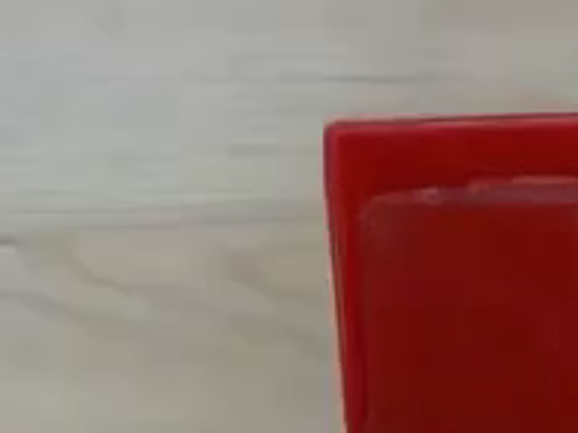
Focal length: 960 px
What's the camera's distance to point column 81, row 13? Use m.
0.165 meters.

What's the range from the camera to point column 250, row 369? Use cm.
16.1 centimeters.

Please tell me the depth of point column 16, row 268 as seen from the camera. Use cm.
16.4 centimeters.

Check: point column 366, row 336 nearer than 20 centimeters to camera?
Yes.

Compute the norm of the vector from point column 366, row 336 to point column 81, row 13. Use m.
0.098 meters.

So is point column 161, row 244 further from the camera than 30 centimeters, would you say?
No.

